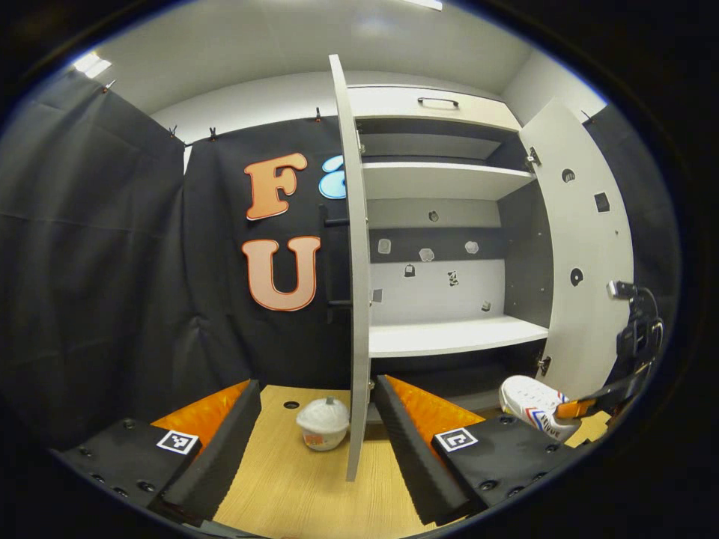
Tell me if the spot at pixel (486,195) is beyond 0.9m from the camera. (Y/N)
N
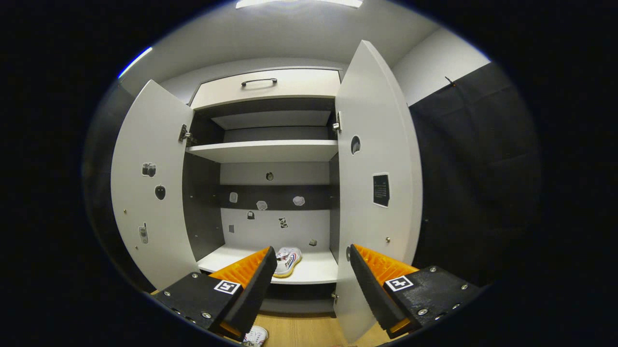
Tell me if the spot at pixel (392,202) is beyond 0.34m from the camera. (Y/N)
N
